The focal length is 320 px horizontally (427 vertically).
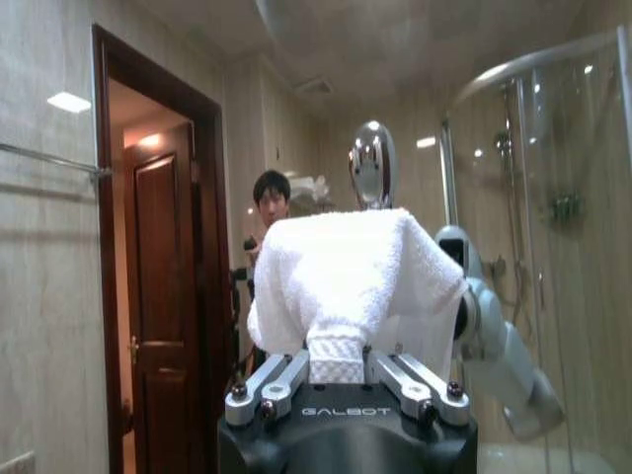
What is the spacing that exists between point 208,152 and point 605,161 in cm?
223.2

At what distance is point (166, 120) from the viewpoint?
218.7 cm

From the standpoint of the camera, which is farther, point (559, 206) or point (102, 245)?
point (559, 206)

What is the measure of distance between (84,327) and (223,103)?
1.35 meters

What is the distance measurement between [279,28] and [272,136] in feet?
1.66

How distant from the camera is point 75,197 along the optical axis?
127.2 centimetres

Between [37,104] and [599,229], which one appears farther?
[599,229]

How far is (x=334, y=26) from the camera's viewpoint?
1.94 meters

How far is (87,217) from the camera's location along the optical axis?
1.31 m

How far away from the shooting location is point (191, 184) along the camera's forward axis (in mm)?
2103

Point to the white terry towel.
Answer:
(346, 273)

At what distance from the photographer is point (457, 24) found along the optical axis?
204.8cm

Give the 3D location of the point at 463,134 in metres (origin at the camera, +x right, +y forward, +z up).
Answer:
(1.161, 2.576, 0.648)

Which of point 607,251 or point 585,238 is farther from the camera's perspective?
point 585,238

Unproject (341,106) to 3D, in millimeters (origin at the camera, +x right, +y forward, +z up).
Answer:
(187, 2817, 896)

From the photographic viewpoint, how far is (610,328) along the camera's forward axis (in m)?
1.60

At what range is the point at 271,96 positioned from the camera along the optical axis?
2.21 metres

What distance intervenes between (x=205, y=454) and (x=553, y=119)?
2.67m
